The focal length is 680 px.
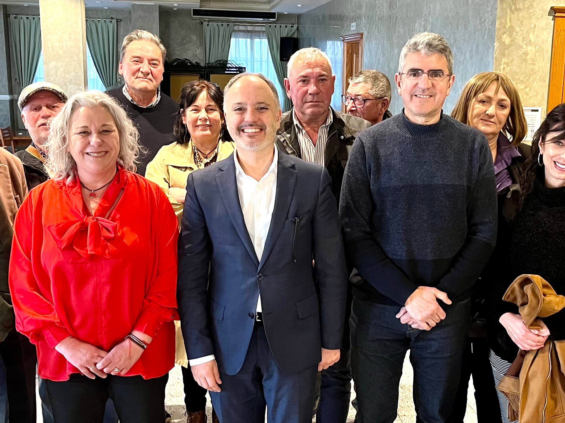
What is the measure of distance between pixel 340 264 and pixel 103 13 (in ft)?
42.4

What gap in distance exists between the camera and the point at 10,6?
529 inches

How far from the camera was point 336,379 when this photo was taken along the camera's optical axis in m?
2.86

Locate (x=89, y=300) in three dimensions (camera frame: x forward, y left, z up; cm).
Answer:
(208, 58, -27)

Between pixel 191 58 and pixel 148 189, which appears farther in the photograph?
pixel 191 58

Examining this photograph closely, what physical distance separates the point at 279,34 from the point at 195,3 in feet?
8.00

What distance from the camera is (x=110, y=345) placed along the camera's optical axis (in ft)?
6.95

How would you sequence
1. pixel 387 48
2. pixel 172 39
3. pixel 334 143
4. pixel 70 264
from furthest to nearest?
pixel 172 39 > pixel 387 48 > pixel 334 143 > pixel 70 264

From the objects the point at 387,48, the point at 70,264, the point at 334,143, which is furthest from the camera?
the point at 387,48

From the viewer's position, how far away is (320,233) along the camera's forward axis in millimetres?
2144

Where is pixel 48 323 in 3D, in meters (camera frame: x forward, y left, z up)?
(2.07, 0.70, -0.34)

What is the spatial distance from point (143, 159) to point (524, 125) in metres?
1.73

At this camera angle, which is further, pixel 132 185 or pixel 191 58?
pixel 191 58

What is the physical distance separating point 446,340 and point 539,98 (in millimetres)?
3802

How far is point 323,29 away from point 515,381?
1048 cm

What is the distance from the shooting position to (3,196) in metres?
2.47

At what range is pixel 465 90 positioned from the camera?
2.81m

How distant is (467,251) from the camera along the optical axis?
2.20 m

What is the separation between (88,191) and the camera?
7.06 ft

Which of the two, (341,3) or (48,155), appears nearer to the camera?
(48,155)

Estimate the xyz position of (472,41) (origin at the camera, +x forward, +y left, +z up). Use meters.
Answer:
(5.78, -1.63, 1.45)

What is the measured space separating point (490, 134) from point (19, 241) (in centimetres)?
177

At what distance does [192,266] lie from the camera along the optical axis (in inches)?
84.7
